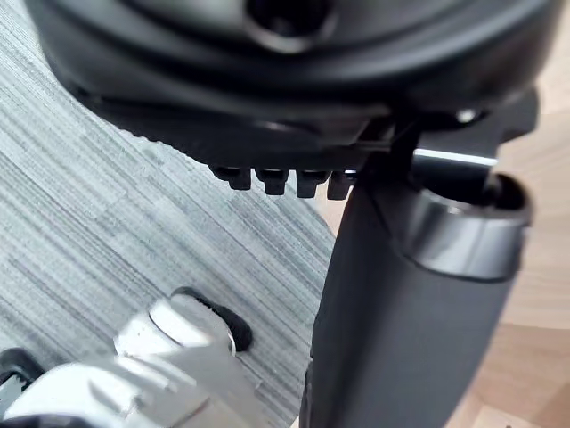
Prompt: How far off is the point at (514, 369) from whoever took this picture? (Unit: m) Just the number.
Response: 0.42

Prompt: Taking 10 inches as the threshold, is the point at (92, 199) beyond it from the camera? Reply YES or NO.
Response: YES.

